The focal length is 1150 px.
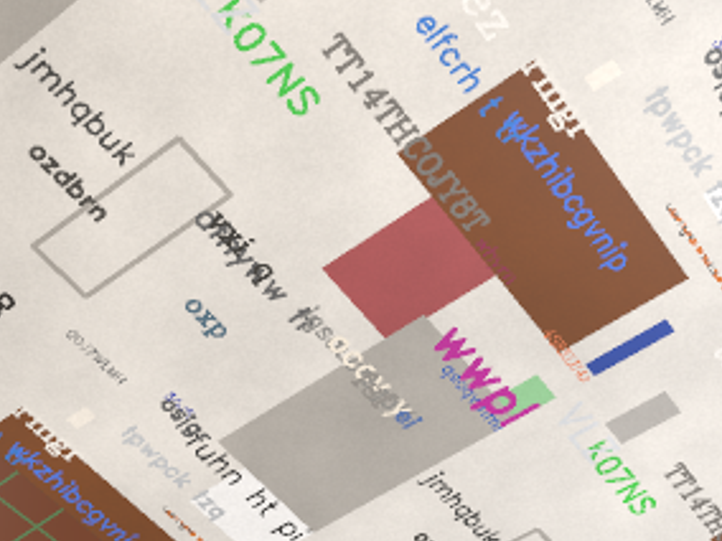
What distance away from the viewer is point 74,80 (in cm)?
21.3

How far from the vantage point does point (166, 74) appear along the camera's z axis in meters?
0.21

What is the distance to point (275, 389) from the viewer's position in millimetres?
256

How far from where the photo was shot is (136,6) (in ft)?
0.68

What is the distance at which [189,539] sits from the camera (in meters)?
0.28

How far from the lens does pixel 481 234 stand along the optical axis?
0.24 metres

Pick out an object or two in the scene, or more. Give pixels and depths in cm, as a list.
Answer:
- box (435, 199): 23.3 cm

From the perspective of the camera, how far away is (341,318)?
0.25m

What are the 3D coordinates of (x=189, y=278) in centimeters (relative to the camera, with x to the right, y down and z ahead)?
(-3.6, 0.2, 23.9)

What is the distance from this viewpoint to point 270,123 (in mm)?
221
